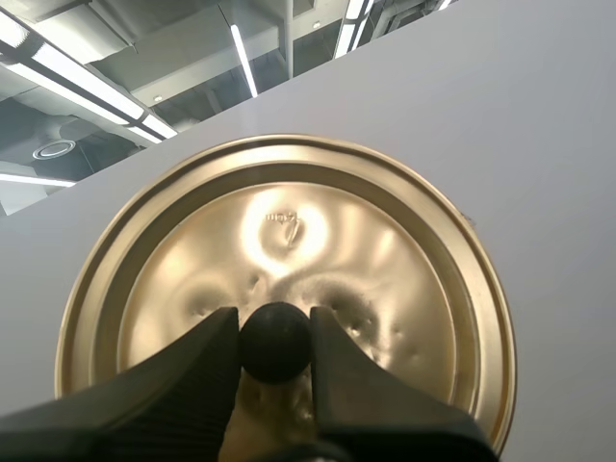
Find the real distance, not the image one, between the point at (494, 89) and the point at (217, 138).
approx. 14.1 centimeters
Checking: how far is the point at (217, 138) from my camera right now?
approx. 17.9 centimeters
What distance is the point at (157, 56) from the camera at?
approx. 42.7 centimeters
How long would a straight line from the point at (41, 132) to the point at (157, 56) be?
approx. 17.9 centimeters
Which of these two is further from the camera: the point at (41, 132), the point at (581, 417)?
the point at (41, 132)
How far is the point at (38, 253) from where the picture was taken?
approx. 17.0 centimeters
